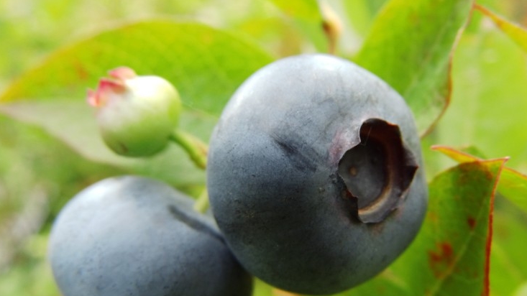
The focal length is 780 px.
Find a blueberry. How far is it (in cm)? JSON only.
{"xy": [315, 174], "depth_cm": 5.0}
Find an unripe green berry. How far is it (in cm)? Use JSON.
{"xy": [135, 111], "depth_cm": 5.9}
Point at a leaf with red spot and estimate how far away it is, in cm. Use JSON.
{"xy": [428, 274], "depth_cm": 6.4}
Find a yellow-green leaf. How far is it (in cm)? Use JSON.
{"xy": [425, 31], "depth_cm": 6.3}
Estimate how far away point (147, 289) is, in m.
0.057
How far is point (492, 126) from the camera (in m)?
0.085
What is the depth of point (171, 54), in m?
0.070
